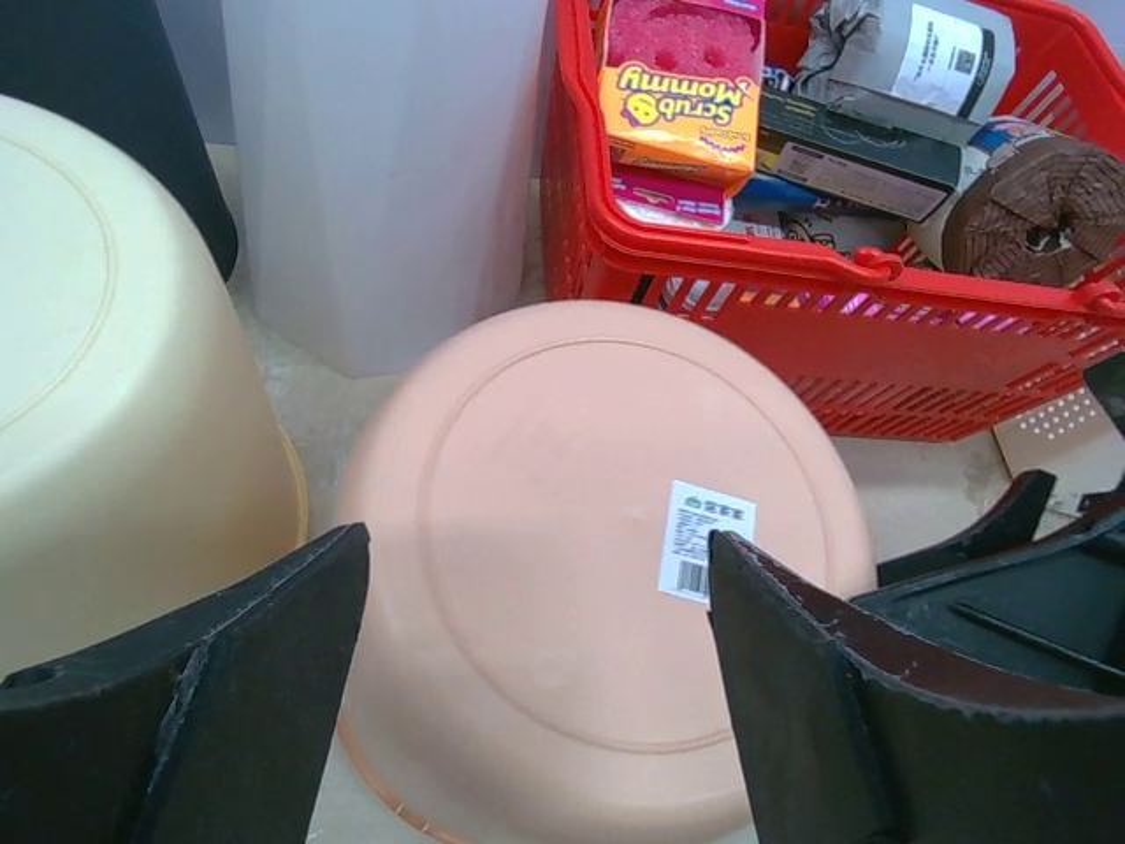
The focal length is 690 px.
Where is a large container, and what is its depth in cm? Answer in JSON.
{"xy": [384, 115], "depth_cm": 34.1}
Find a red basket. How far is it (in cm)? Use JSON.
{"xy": [897, 350], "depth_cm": 44.1}
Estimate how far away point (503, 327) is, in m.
0.26
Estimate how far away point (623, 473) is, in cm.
23.8
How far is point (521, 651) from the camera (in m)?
0.20
